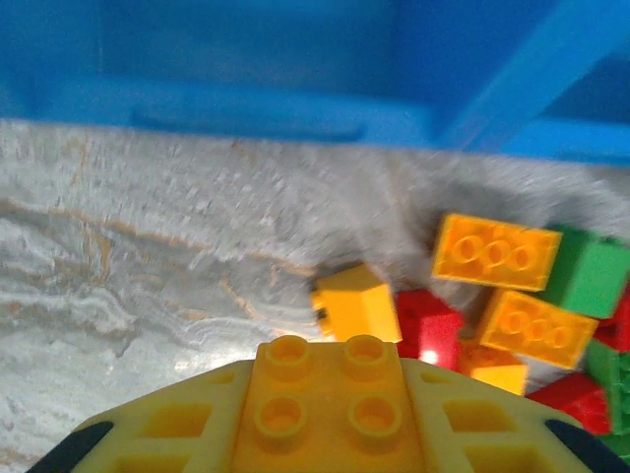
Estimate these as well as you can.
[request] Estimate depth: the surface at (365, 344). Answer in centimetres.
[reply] 8.7
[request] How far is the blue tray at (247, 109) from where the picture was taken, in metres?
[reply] 0.126
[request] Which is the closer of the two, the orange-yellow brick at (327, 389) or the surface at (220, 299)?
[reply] orange-yellow brick at (327, 389)
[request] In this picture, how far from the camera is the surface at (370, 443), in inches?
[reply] 2.6
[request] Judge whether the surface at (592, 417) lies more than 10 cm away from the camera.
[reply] Yes.
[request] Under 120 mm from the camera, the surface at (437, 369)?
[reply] Yes.
